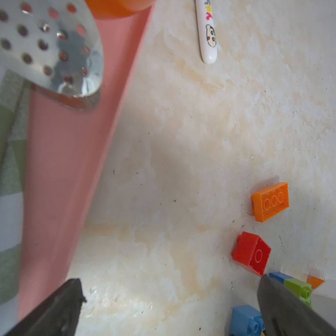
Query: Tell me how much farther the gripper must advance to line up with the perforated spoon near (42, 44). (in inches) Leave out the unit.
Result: 0.5
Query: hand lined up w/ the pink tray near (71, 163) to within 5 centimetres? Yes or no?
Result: no
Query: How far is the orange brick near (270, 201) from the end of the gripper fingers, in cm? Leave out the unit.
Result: 18.2
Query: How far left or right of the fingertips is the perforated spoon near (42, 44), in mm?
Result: 41 left
